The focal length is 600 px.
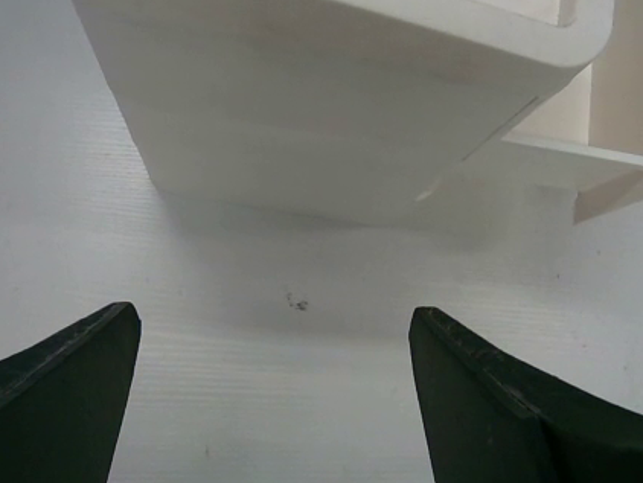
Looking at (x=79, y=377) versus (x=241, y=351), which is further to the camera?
(x=241, y=351)

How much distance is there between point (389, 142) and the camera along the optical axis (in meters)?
0.280

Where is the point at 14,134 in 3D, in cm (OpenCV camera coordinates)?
(-21.9, -7.6, 41.3)

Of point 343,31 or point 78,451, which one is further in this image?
point 343,31

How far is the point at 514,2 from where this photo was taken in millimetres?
215

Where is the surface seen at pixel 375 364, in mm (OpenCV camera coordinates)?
(38, 87, 420)

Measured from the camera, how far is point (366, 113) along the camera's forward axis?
0.253 m

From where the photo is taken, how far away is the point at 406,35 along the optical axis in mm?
195

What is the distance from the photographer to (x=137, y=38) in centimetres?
21.4

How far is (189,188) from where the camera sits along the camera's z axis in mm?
399

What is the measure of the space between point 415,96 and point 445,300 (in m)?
0.232

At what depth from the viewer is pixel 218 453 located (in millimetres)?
392

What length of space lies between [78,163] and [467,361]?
37.6cm

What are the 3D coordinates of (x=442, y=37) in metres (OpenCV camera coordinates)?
(0.039, -0.066, 0.194)

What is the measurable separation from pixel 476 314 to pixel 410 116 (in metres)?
0.228

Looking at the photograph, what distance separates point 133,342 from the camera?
0.145 metres

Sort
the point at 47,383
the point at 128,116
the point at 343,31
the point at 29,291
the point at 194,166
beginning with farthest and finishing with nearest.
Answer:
the point at 29,291 > the point at 194,166 > the point at 128,116 > the point at 343,31 > the point at 47,383

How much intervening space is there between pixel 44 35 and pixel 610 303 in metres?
0.467

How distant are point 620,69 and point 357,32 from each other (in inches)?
9.83

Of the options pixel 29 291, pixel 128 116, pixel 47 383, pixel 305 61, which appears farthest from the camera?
pixel 29 291

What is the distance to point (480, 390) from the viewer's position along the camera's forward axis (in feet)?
0.319

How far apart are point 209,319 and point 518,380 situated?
333 millimetres

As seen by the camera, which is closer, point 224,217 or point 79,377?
point 79,377
